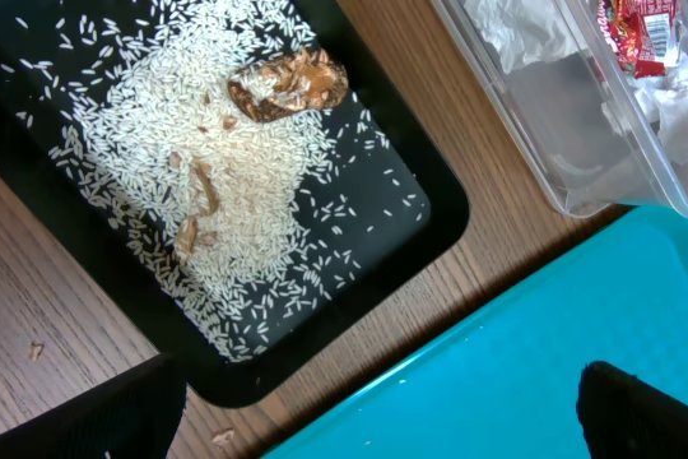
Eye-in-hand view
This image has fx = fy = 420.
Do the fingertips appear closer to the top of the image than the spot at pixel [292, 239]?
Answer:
no
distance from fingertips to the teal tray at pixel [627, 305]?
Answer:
293 millimetres
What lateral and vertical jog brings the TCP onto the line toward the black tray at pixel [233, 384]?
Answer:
left: 88 millimetres and down: 115 millimetres
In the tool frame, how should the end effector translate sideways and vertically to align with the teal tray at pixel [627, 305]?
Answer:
right: 189 millimetres and down: 119 millimetres
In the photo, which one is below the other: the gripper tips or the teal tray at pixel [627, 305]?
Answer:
the gripper tips
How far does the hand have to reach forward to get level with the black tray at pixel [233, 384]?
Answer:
106 millimetres
